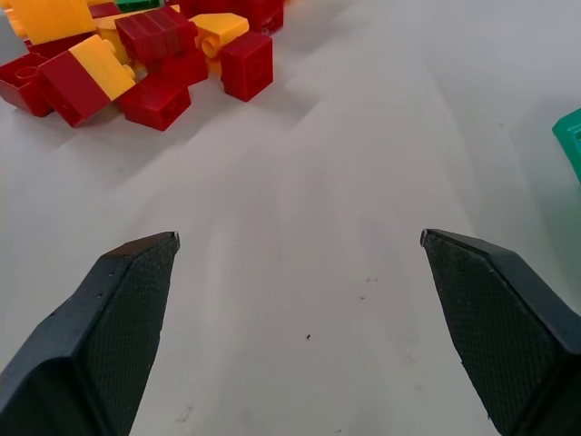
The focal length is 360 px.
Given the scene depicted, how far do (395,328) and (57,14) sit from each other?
23.8 cm

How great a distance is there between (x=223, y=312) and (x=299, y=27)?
0.244 meters

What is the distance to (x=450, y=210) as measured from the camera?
180mm

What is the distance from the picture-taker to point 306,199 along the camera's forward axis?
18.4 cm

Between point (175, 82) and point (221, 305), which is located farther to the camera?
point (175, 82)

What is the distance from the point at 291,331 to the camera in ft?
0.467

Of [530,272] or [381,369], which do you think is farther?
[381,369]

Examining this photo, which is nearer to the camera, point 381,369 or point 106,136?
point 381,369

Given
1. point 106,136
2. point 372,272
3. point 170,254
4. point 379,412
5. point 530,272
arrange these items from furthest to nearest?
point 106,136
point 372,272
point 379,412
point 170,254
point 530,272

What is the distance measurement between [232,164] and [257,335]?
97mm

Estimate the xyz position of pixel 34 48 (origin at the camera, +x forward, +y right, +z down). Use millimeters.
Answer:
(208, -146, -99)

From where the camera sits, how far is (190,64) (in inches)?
8.87

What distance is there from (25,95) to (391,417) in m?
0.235

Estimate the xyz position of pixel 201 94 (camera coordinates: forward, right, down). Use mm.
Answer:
(233, -54, -80)

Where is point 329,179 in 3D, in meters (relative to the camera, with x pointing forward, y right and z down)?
(0.192, 0.024, -0.020)

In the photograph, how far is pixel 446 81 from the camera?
0.819 feet

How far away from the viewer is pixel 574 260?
16.1cm

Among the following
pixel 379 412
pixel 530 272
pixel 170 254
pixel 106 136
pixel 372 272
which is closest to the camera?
pixel 530 272

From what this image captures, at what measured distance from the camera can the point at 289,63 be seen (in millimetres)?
260

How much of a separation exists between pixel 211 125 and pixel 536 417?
20.0 cm

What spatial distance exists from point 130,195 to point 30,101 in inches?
3.30

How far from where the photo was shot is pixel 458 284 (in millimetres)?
84

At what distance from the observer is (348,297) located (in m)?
0.151
